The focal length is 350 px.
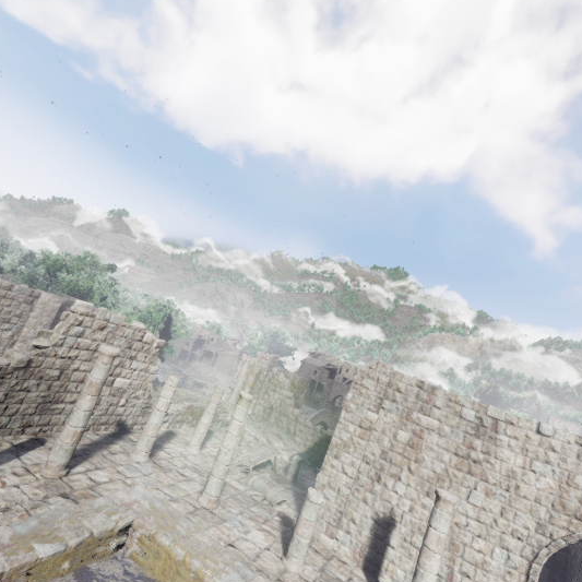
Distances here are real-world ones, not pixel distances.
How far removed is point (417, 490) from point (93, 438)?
1250cm

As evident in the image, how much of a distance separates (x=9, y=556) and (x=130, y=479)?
5135 mm

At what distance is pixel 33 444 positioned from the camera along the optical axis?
461 inches

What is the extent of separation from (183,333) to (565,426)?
261 feet

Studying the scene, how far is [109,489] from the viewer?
1088 cm

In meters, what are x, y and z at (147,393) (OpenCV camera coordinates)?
(-6.83, 4.95, 16.67)

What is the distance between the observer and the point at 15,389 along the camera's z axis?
37.7 ft

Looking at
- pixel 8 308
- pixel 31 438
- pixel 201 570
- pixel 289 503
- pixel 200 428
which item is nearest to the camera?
pixel 201 570

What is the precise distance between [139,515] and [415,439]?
9.35 metres

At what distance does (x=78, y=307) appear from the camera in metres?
13.0

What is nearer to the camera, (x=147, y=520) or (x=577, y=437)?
(x=147, y=520)

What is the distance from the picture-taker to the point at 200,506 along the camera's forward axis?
39.2 feet

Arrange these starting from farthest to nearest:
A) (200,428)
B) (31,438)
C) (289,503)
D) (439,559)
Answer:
(200,428), (289,503), (31,438), (439,559)

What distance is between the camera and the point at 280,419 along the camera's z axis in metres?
24.8

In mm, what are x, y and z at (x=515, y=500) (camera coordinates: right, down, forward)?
(7271, 6806, 11289)

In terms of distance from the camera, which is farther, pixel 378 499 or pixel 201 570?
pixel 378 499

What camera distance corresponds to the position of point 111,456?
42.6 ft

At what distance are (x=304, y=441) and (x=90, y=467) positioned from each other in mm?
14925

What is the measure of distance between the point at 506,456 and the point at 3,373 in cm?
1661

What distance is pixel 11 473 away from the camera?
389 inches

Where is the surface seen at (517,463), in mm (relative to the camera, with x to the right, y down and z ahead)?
(7499, 5754, 11587)

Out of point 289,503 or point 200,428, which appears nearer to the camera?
point 289,503

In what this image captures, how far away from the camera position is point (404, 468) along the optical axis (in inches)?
498
